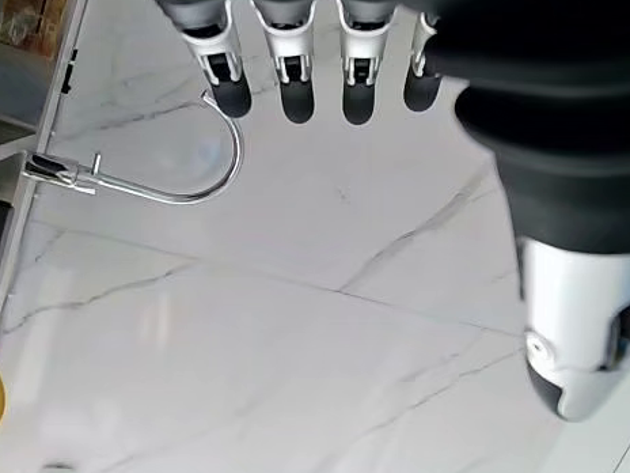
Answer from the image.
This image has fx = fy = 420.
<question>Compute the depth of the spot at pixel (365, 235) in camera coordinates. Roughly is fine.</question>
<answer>102cm</answer>
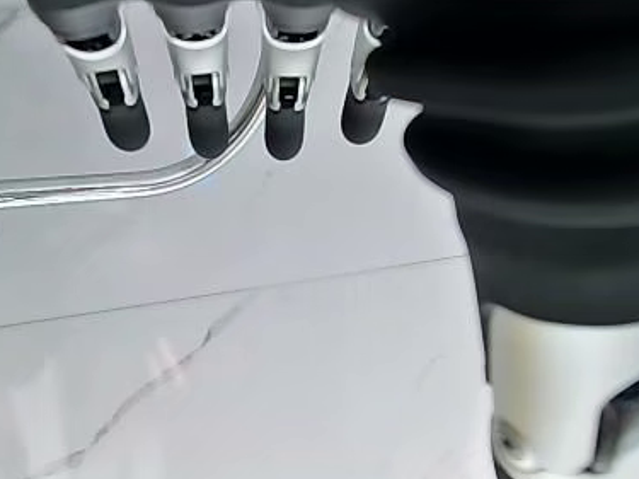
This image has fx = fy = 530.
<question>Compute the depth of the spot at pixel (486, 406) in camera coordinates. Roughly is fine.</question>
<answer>74cm</answer>
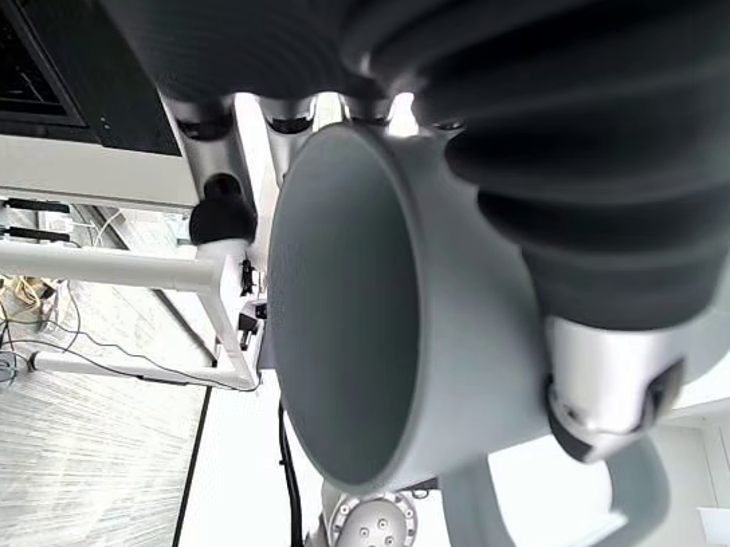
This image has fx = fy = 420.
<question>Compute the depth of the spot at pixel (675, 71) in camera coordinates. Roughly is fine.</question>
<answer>4cm</answer>
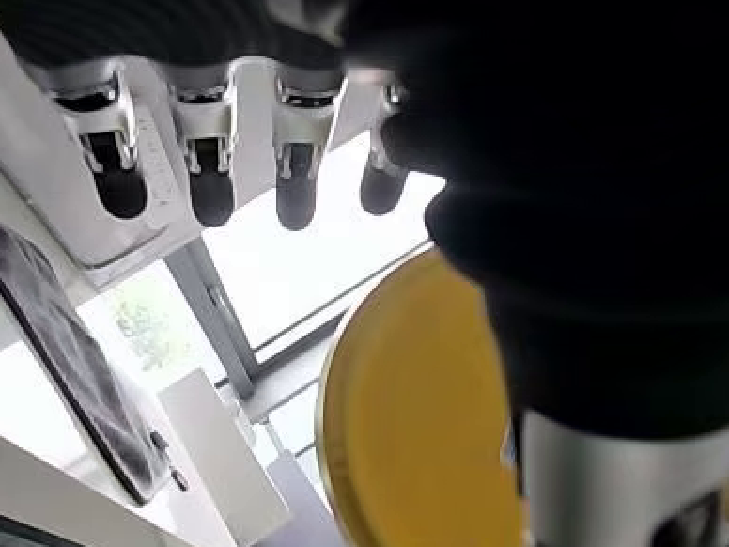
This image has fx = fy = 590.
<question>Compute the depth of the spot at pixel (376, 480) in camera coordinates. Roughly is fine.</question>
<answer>25cm</answer>
